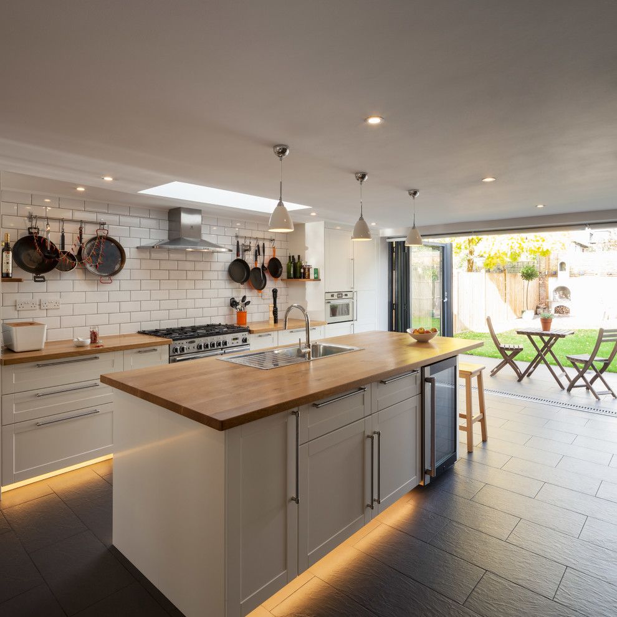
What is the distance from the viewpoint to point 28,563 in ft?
7.13

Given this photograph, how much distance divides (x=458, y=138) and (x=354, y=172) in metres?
0.92

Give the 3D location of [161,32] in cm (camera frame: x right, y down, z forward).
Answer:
(-48, -91, 138)

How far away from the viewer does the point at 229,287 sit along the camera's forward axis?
506cm

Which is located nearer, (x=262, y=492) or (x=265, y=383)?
(x=262, y=492)

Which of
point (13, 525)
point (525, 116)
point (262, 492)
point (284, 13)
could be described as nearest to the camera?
point (284, 13)

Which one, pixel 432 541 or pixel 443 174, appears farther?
pixel 443 174

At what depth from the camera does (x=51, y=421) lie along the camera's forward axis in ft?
10.00

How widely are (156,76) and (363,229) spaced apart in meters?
1.90

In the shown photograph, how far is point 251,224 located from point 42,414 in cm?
313

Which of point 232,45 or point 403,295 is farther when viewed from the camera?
point 403,295

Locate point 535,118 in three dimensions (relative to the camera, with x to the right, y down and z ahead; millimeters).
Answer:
(1143, -958, 2113)

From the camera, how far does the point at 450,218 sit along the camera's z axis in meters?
5.45

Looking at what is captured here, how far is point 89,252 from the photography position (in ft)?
12.5

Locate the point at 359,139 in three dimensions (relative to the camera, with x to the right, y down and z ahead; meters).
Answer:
(0.29, -0.98, 2.43)

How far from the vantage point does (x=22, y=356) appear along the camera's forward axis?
116 inches

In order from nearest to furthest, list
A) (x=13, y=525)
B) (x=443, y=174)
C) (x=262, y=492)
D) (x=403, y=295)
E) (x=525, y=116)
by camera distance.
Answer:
(x=262, y=492) → (x=525, y=116) → (x=13, y=525) → (x=443, y=174) → (x=403, y=295)

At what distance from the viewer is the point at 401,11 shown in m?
1.27

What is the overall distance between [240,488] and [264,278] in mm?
3876

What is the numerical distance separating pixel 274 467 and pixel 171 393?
0.57 metres

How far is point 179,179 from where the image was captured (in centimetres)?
329

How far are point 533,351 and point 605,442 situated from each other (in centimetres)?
506

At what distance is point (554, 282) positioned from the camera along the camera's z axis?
8.73 meters
